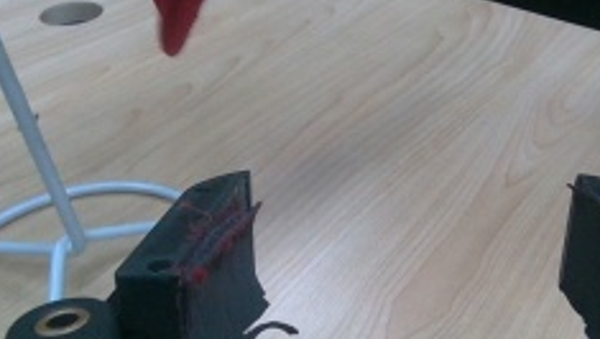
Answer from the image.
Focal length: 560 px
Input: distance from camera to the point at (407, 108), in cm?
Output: 36.4 centimetres
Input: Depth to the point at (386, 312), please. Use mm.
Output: 236 millimetres
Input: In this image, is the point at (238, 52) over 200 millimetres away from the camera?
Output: yep
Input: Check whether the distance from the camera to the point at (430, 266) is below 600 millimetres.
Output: yep
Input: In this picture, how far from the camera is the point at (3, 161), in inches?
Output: 13.0 inches
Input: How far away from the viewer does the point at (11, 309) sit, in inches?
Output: 9.7 inches
